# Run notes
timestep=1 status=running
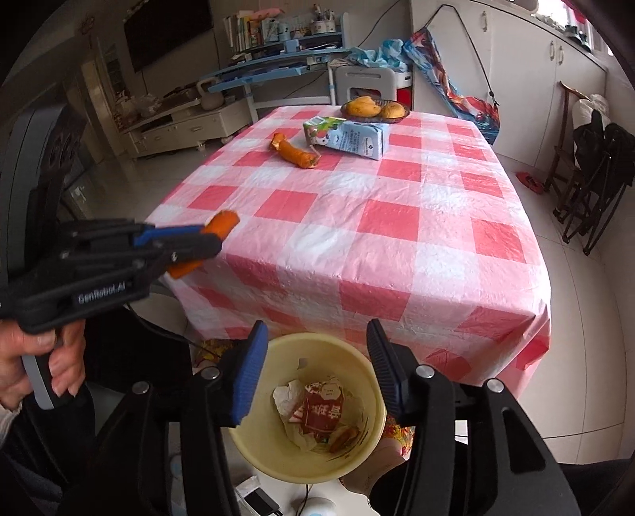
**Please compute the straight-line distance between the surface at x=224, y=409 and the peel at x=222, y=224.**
131 millimeters

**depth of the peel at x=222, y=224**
163 millimeters

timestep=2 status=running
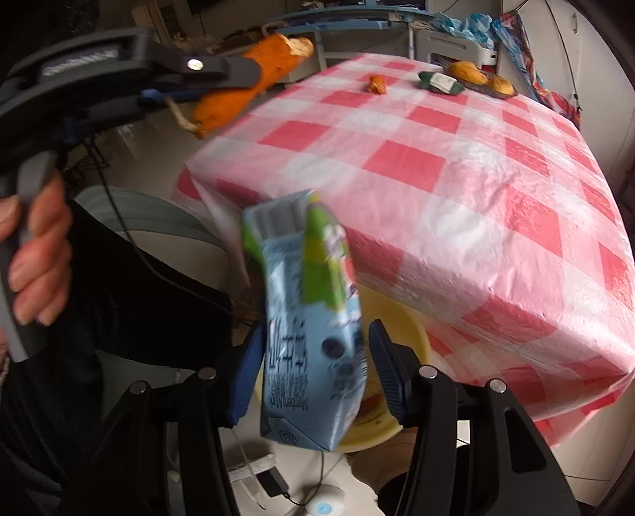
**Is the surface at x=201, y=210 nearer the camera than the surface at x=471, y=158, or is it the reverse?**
the surface at x=471, y=158

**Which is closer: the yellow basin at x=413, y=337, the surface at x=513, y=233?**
the surface at x=513, y=233

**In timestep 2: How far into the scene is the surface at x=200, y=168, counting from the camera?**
205 millimeters

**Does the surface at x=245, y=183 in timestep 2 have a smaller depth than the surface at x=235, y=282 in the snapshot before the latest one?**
yes

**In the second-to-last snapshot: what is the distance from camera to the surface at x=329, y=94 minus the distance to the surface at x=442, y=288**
965 millimeters

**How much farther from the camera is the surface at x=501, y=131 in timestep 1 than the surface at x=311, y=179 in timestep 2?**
699 millimeters

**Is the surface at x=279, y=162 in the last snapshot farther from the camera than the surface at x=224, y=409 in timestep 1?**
yes

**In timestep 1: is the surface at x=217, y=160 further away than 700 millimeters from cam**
no

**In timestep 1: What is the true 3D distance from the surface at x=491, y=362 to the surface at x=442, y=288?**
118 millimeters

